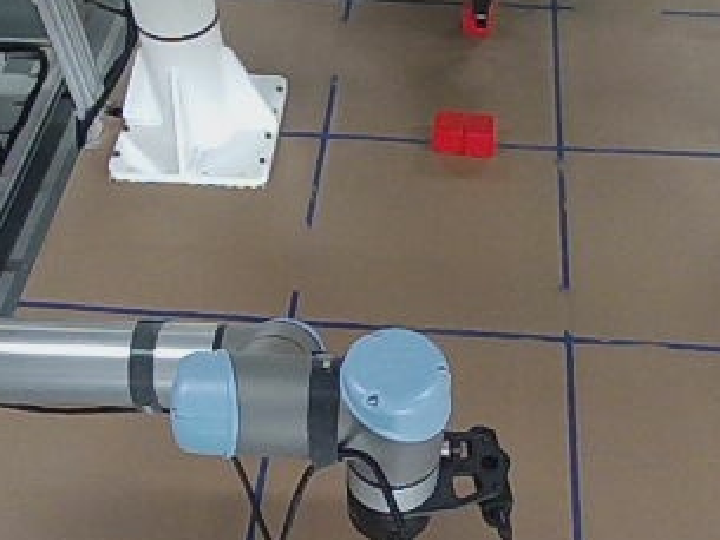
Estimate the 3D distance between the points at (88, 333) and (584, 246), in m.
0.84
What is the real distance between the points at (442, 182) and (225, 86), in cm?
37.7
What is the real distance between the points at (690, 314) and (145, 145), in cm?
91.5
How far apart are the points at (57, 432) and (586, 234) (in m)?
0.82
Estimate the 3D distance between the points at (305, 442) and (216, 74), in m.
0.92
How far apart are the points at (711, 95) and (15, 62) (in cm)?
224.4
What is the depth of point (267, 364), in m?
0.61
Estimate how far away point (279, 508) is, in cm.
109.0
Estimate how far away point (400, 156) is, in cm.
145.5
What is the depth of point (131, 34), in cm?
133.1
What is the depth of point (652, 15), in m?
1.70
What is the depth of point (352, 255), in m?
1.34
